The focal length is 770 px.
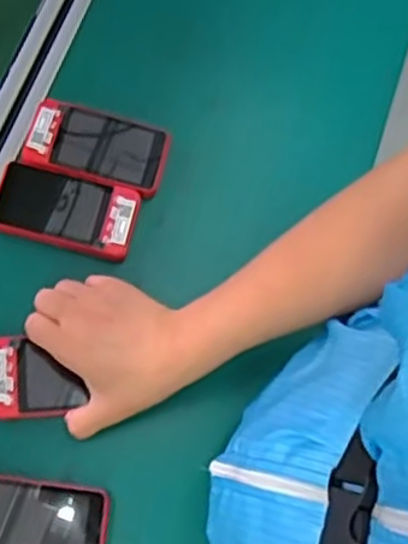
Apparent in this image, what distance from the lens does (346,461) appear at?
1.292 ft

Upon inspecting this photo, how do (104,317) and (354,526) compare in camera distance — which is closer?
(354,526)

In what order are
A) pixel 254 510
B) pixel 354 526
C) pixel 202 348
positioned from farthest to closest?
pixel 202 348
pixel 254 510
pixel 354 526

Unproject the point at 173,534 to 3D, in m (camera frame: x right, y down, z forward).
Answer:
(-0.024, 0.196, 0.598)

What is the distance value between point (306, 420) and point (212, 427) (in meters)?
0.188

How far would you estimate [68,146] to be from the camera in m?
0.648

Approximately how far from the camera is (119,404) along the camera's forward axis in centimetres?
56.9

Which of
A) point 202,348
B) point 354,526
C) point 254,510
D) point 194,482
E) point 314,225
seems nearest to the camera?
point 354,526

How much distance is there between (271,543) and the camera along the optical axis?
1.358 feet

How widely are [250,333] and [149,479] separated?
0.513 feet

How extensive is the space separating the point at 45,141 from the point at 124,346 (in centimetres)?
20.5

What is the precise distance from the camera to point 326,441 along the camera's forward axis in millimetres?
406

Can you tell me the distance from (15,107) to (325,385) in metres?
0.417

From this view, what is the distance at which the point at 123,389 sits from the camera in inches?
22.08

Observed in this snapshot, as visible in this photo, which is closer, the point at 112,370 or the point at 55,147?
the point at 112,370

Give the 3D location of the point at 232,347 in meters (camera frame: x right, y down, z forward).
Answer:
(0.018, 0.050, 0.534)

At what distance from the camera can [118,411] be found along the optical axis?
570mm

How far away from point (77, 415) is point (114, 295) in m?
0.093

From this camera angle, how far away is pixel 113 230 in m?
0.641

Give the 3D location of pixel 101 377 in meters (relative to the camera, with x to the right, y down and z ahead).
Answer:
(-0.074, 0.075, 0.560)

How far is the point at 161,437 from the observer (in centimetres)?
60.1

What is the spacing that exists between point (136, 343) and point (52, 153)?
0.195 m
